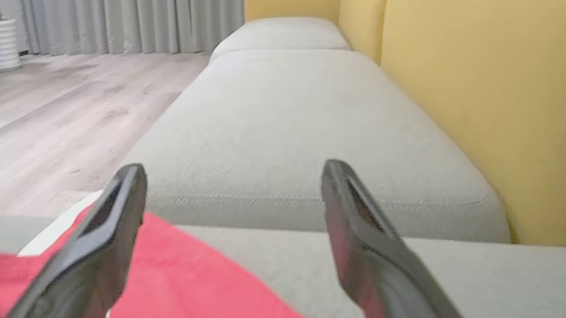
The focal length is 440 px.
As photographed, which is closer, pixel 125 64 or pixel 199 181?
pixel 199 181

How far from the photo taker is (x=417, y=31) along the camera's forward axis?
111.2 cm

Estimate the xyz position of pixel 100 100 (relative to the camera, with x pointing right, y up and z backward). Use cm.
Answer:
(-97.4, 31.2, -222.5)

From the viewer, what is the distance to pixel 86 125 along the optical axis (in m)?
1.83

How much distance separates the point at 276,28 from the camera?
6.953 ft

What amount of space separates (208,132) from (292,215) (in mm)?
223

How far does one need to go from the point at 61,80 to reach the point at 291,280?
9.260ft

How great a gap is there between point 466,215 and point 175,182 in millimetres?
373

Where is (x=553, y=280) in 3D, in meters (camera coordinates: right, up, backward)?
(0.208, -0.094, -0.366)

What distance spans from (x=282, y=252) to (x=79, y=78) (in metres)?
2.78

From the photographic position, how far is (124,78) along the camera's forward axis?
8.935ft

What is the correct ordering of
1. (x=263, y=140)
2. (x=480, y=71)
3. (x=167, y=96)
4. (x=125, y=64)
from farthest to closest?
(x=125, y=64)
(x=167, y=96)
(x=480, y=71)
(x=263, y=140)

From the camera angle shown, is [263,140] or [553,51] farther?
[263,140]

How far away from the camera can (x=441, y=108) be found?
89.0cm

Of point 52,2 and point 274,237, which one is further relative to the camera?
point 52,2

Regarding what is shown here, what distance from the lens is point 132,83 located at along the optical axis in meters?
2.58

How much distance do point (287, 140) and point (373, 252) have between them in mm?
581

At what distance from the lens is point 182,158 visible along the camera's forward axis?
62.6 centimetres

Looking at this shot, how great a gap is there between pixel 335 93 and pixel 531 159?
0.42m

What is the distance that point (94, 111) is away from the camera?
80.18 inches

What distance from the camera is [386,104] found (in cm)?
87.6

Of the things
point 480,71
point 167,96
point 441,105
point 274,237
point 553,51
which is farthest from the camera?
point 167,96

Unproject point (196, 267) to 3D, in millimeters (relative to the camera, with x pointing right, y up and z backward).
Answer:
(-58, -72, -287)
